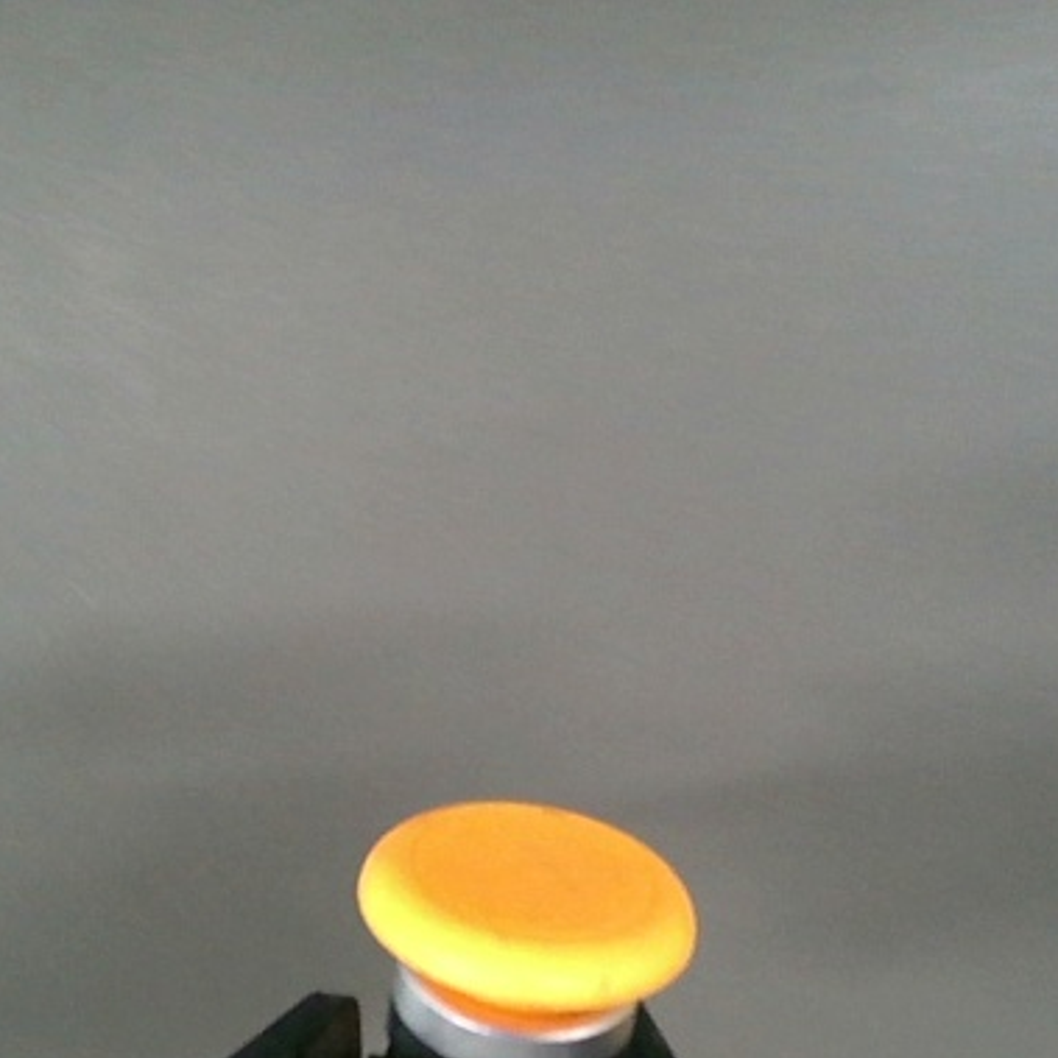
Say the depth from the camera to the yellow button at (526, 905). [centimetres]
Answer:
Roughly 11.8 cm.
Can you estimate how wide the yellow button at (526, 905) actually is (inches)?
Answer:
Around 1.5 in across.
